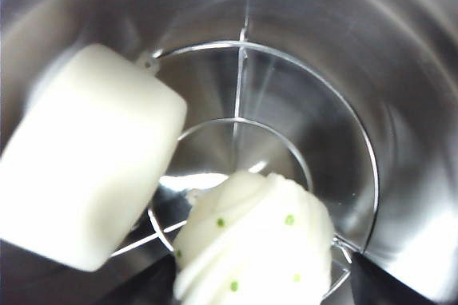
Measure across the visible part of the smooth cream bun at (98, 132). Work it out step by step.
Physical span: about 5.6 cm
Edges: (38, 253), (133, 63)
Span in pixels = sqrt((133 - 38)^2 + (253 - 63)^2) = 212 px
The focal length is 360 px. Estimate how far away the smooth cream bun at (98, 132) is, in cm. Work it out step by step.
Depth = focal length * physical span / span in pixels = 360 * 5.6 / 212 = 9.5 cm
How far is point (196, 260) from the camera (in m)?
0.104
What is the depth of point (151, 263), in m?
0.170
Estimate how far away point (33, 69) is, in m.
0.110
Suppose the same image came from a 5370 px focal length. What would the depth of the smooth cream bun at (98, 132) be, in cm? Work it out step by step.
Depth = focal length * physical span / span in pixels = 5370 * 5.6 / 212 = 141.8 cm
